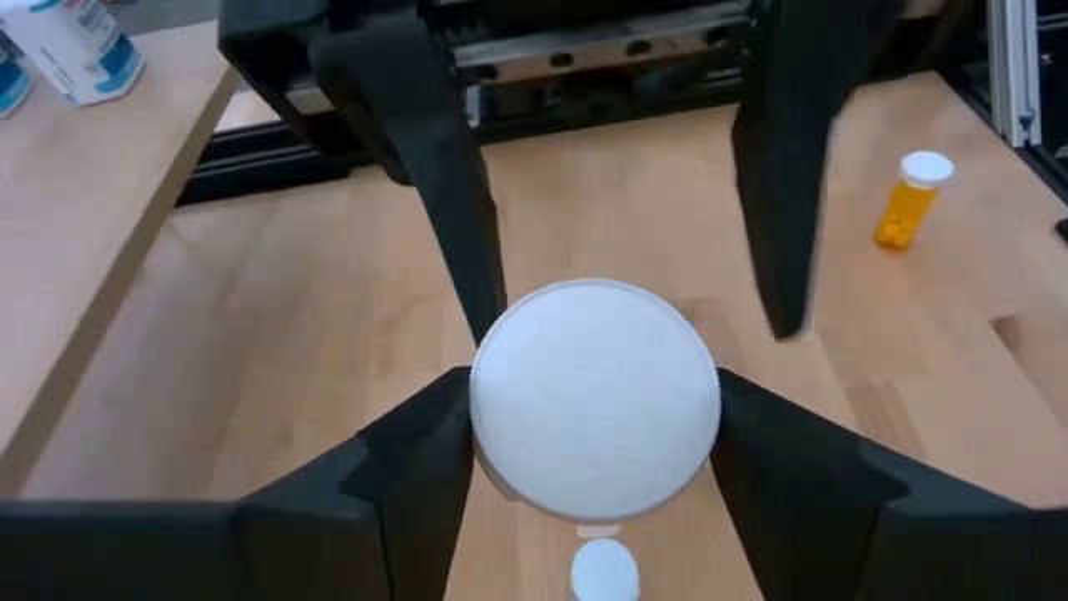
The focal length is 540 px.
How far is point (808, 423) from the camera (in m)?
0.08
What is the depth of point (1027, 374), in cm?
28.6
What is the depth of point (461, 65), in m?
0.14
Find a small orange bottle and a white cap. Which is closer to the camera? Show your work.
Small orange bottle: at (925, 166), depth: about 30.7 cm
White cap: at (603, 566), depth: about 20.8 cm
Depths: 20.8 < 30.7
Closer: white cap
